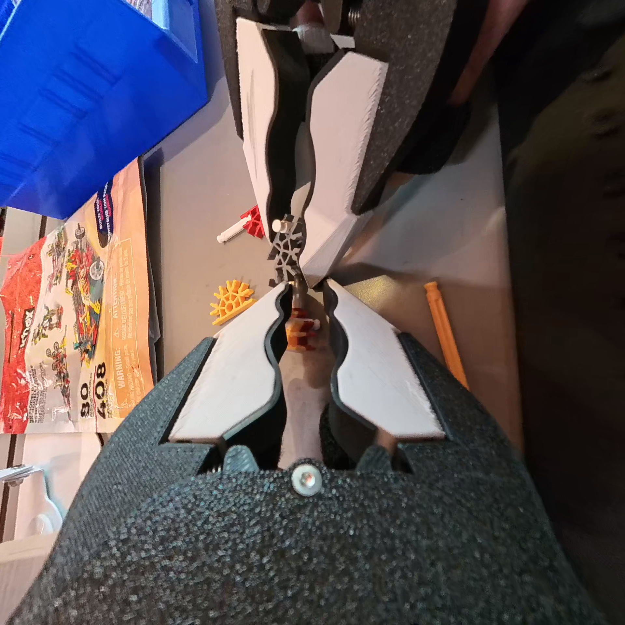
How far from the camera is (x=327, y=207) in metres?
0.102

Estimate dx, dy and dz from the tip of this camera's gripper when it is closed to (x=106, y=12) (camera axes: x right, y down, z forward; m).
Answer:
(-0.122, -0.162, 0.004)

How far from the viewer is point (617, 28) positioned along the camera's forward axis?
0.091 meters

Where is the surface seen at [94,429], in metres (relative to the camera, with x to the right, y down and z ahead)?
(-0.194, 0.105, 0.234)

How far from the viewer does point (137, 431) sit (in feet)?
0.210

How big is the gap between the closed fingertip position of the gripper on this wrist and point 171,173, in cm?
19.1

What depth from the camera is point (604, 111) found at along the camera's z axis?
90mm

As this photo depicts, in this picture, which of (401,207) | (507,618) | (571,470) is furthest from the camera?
(401,207)

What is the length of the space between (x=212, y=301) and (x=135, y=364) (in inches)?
3.34

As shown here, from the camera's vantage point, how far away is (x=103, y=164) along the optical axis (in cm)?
26.4

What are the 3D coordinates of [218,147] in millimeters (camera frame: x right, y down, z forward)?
(-76, -133, 213)

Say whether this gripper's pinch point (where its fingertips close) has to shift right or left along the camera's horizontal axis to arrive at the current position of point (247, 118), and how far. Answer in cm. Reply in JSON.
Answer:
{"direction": "left", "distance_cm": 2.8}

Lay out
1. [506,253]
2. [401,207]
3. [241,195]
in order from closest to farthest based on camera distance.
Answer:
[506,253], [401,207], [241,195]

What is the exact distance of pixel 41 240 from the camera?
1.184 feet

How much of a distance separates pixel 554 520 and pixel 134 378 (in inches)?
10.05

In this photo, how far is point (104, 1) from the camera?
0.151 meters

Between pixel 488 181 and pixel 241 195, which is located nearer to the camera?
pixel 488 181

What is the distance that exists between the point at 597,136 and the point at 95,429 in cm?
36.5

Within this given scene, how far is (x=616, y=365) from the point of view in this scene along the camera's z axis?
8.2 cm

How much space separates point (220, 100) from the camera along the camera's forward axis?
0.218m

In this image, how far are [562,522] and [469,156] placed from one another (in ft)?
0.491

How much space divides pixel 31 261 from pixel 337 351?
1.565ft

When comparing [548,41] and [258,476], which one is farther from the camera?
[548,41]

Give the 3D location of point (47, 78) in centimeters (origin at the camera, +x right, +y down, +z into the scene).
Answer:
(-18.4, -16.3, 18.2)

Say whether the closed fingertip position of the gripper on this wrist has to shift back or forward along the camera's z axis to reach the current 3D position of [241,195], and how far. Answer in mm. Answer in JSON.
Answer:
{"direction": "forward", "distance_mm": 43}

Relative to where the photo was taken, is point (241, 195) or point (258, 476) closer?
point (258, 476)
